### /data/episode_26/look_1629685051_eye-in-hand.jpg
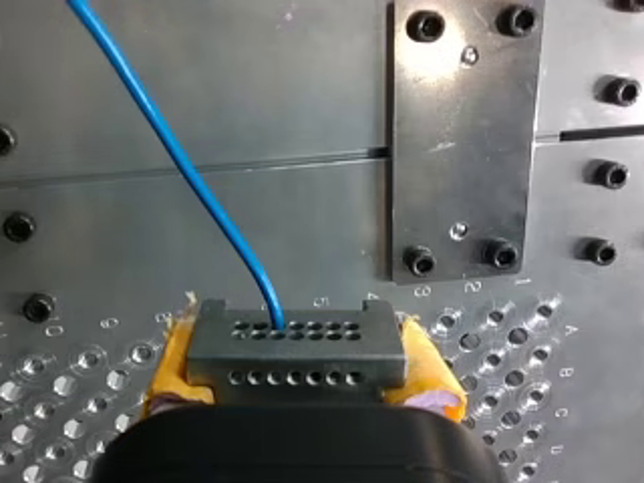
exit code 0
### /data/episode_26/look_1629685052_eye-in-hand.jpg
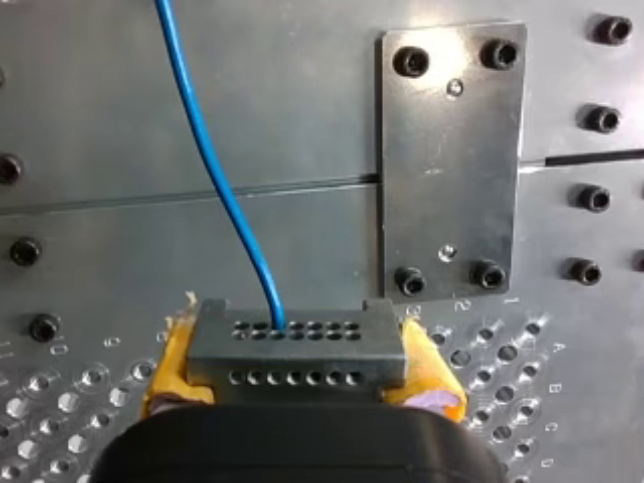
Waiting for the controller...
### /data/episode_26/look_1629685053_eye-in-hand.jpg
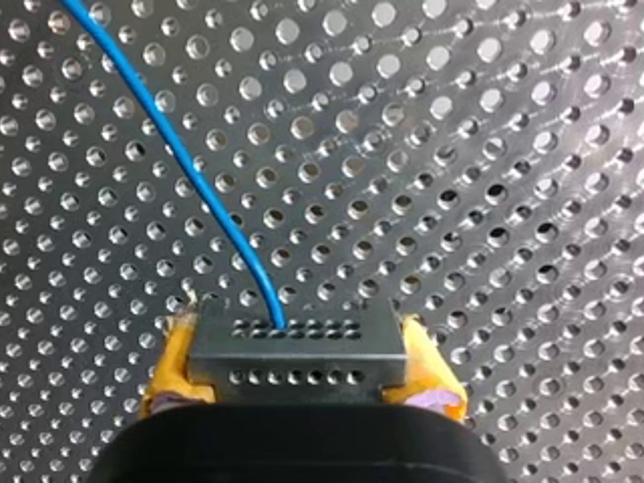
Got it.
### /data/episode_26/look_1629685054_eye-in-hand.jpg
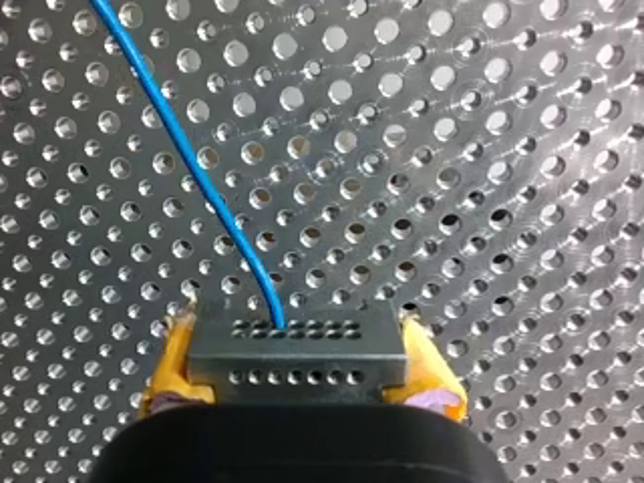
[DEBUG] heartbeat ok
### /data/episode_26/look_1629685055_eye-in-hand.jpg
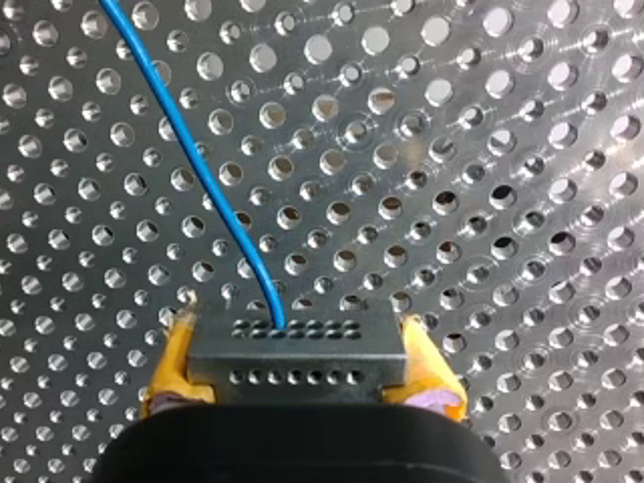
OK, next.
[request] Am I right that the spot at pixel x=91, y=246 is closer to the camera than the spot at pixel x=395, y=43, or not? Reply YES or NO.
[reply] NO
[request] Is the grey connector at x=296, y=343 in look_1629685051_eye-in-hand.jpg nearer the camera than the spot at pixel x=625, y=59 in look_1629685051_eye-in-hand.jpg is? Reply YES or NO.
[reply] YES
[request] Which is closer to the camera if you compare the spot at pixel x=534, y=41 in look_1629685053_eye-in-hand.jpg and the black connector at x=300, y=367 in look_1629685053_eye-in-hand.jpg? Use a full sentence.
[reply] Looking at the spot at pixel x=534, y=41 in look_1629685053_eye-in-hand.jpg and the black connector at x=300, y=367 in look_1629685053_eye-in-hand.jpg, what sits nearer the lens is the black connector at x=300, y=367 in look_1629685053_eye-in-hand.jpg.
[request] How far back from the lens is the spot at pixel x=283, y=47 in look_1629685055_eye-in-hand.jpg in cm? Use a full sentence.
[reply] The spot at pixel x=283, y=47 in look_1629685055_eye-in-hand.jpg has a depth from the camera of 21.6cm.
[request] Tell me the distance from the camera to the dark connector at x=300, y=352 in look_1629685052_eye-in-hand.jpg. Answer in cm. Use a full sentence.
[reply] The camera is separated from the dark connector at x=300, y=352 in look_1629685052_eye-in-hand.jpg by 11.3cm.
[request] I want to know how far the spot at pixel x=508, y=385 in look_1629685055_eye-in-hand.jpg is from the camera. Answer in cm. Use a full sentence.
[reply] The distance between the lens and the spot at pixel x=508, y=385 in look_1629685055_eye-in-hand.jpg is 25.9cm.
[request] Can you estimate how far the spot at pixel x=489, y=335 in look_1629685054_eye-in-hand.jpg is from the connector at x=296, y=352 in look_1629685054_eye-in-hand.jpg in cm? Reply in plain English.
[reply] Straight-line distance, the connector at x=296, y=352 in look_1629685054_eye-in-hand.jpg to the spot at pixel x=489, y=335 in look_1629685054_eye-in-hand.jpg: 18.1cm.
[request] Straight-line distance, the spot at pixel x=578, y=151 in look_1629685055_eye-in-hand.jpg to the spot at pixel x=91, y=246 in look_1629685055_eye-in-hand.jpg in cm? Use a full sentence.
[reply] The straight-line distance between the spot at pixel x=578, y=151 in look_1629685055_eye-in-hand.jpg and the spot at pixel x=91, y=246 in look_1629685055_eye-in-hand.jpg is 19.3cm.
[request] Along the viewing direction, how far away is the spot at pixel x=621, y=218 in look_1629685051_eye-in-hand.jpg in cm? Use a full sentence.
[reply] The scene depth at the spot at pixel x=621, y=218 in look_1629685051_eye-in-hand.jpg is 24.1cm.
